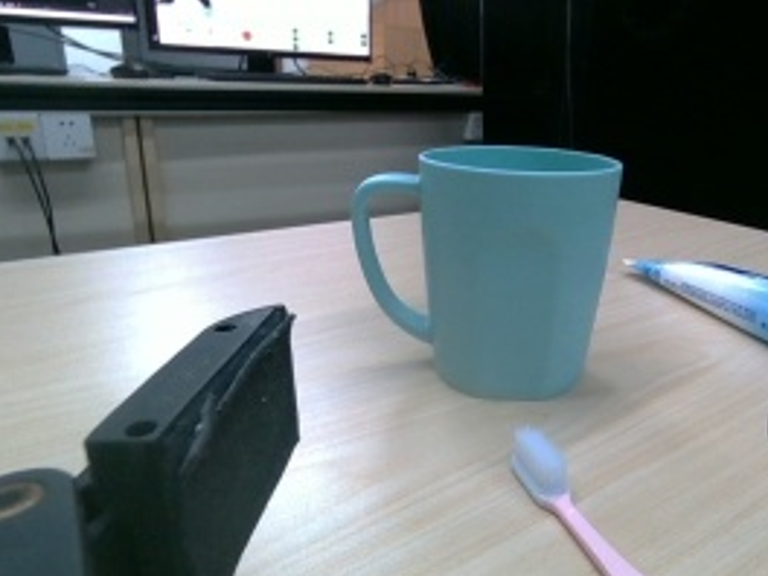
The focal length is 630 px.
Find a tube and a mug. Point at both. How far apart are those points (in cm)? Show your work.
Tube: pixel (743, 295), depth ~ 36.1 cm
Mug: pixel (516, 202), depth ~ 23.8 cm
Offset across the image ~ 14.3 cm
Depth offset = 36.1 - 23.8 = 12.3 cm
Total distance = sqrt(offset across the image**2 + depth offset**2) = sqrt(14.3**2 + 12.3**2) = 18.9 cm
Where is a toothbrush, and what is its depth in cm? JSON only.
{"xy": [536, 464], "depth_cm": 21.4}
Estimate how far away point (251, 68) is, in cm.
176.3
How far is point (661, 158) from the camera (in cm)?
151.5
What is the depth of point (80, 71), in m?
1.477
